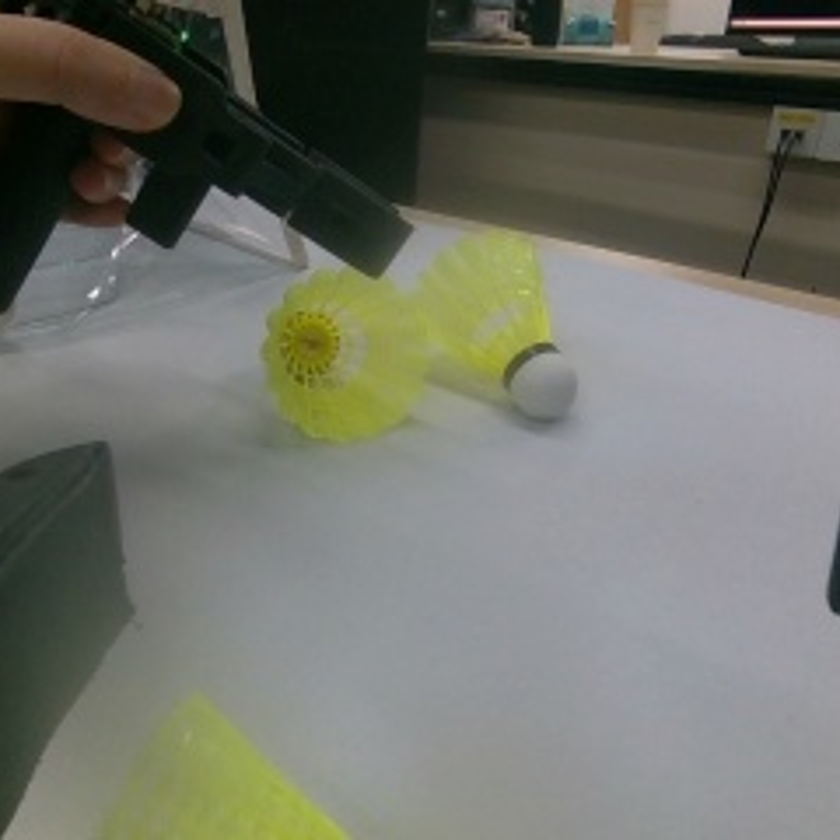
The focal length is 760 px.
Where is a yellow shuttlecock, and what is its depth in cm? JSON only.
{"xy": [344, 351], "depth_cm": 29.8}
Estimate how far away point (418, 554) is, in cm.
22.9
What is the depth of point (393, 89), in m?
1.324
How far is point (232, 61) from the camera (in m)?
0.393
